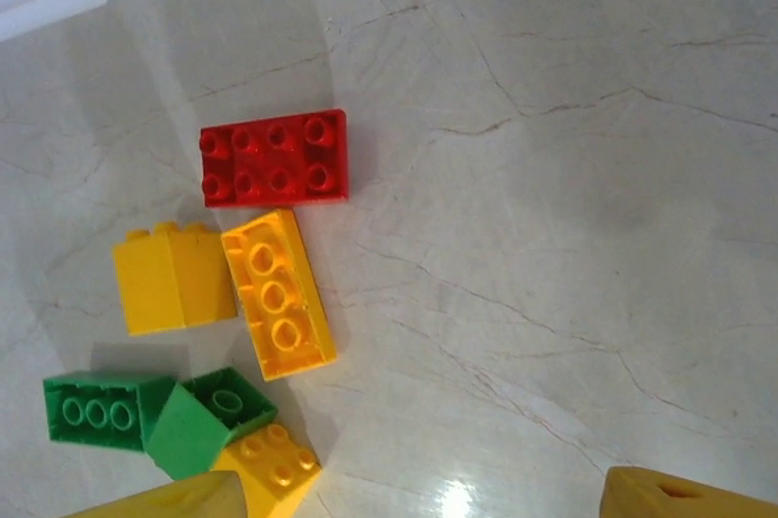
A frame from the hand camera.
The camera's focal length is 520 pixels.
Query: Is 2 inches of forward travel enough to carry the fingertips beyond the point where they line up with the green brick near [214, 409]?
Result: No.
Query: With a reach of 8 inches from the fingertips, would the gripper be unable to touch the yellow brick near [173, 276] without moving the arm?
Result: No.
Query: In terms of horizontal position, does the green brick near [214, 409] sit left of the gripper?
Result: Yes.
Query: To get to the green brick near [214, 409], what vertical direction in the photo does the yellow brick near [173, 276] need to move in?
Result: down
